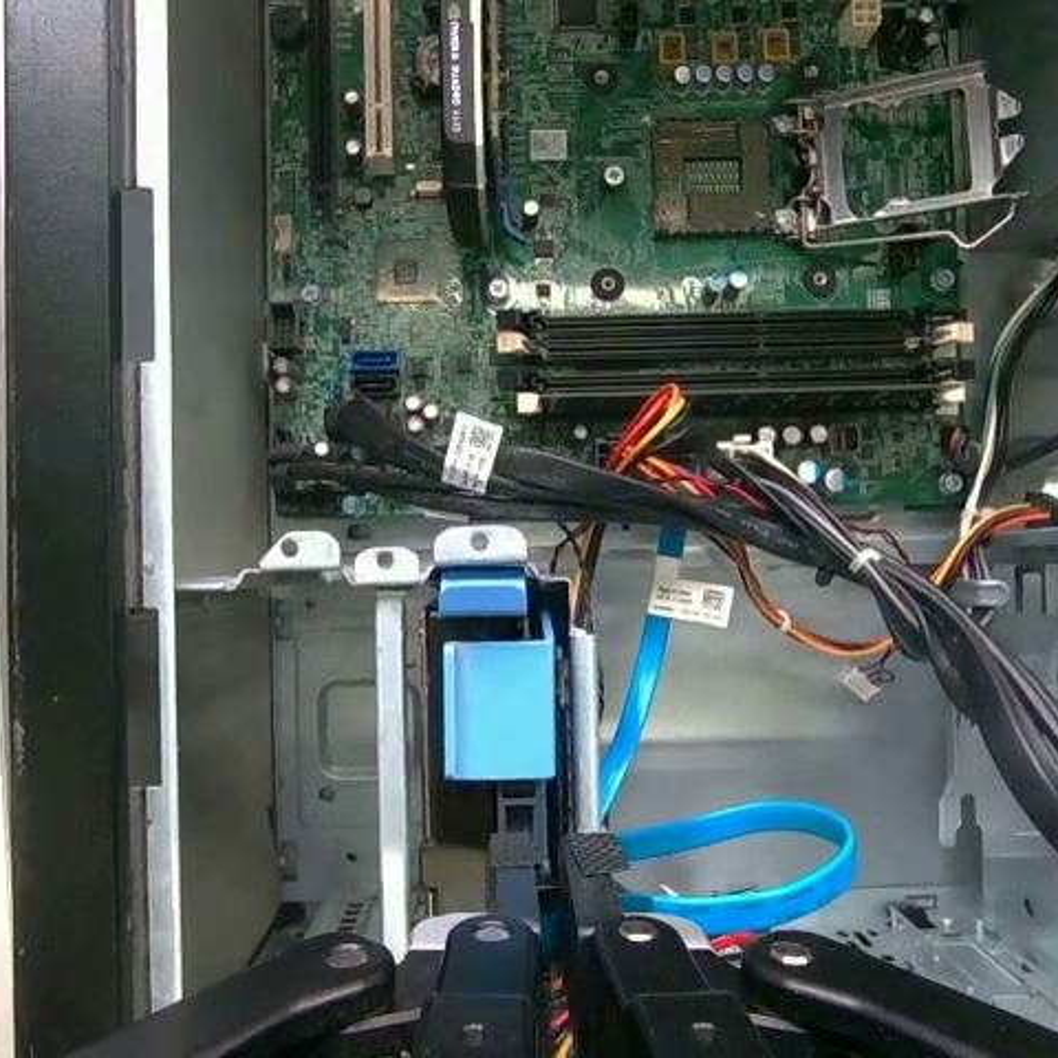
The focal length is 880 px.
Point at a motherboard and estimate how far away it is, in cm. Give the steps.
Pixel: (675, 221)
Endpoints: (267, 254), (957, 254)
Size in pixels = 957 − 267 = 690 px
True size ≈ 24.3 cm
Depth = focal length × true size / size in pixels = 880 × 24.3 / 690 = 31.0 cm
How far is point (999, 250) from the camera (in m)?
0.315
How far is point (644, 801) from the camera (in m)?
0.320
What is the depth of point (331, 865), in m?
0.316
